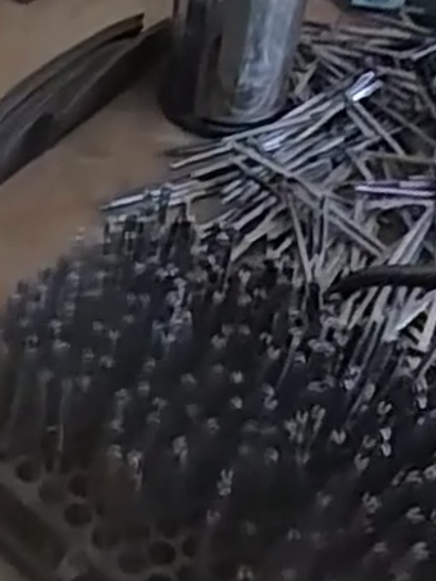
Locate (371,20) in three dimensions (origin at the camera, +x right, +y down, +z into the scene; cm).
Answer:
(10.4, -18.5, 65.9)

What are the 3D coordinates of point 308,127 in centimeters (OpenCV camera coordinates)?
(5.4, -9.8, 57.6)

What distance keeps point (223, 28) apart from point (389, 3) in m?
0.184

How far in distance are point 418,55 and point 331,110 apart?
81mm

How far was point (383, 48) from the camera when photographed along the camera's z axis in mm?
631

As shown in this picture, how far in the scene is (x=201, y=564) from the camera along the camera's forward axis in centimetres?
29.8

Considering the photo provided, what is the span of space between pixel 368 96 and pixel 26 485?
369 mm

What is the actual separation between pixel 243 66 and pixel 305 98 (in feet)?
0.153

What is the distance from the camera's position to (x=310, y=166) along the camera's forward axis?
559mm

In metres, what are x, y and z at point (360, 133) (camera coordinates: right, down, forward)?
(0.085, -0.095, 0.580)

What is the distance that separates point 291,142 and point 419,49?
4.74 inches

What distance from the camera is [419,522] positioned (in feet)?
0.910

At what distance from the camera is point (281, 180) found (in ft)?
1.752

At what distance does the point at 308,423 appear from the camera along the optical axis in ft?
0.974

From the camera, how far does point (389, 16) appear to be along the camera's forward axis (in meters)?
0.668

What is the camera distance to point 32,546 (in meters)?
0.328

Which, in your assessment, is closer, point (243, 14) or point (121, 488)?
point (121, 488)

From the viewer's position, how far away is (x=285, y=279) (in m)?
0.346

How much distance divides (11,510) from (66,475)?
0.023 meters
